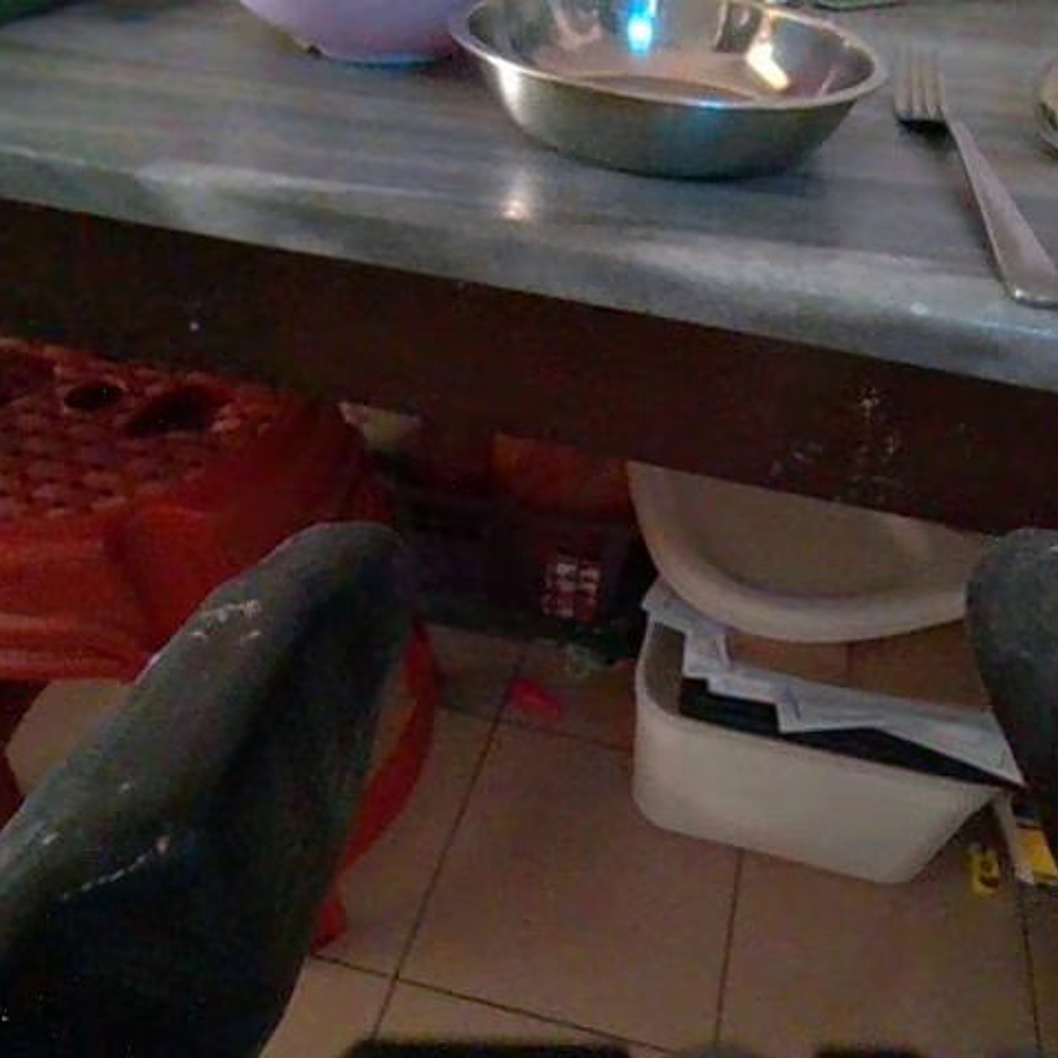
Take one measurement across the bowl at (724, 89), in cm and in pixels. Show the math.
Actual span ≈ 11.8 cm
Edges: (492, 89), (873, 89)
Span in the image = 873 - 492 = 381 px
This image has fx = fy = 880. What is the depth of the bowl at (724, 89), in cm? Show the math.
Distance from the camera = focal length · actual span / span in the image = 880 · 11.8 / 381 = 27.3 cm
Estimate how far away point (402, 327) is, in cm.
27.7
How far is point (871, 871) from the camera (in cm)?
83.7
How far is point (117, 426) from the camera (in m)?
0.544
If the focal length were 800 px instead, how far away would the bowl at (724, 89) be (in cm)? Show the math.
Distance from the camera = focal length · actual span / span in the image = 800 · 11.8 / 381 = 24.8 cm
